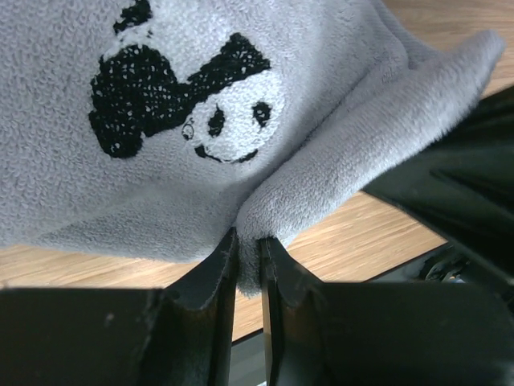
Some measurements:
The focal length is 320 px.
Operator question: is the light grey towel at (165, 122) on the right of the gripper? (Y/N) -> N
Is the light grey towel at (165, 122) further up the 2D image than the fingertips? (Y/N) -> Y
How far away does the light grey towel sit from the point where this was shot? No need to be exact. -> 0.10 m
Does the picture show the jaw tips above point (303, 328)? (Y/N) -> Y
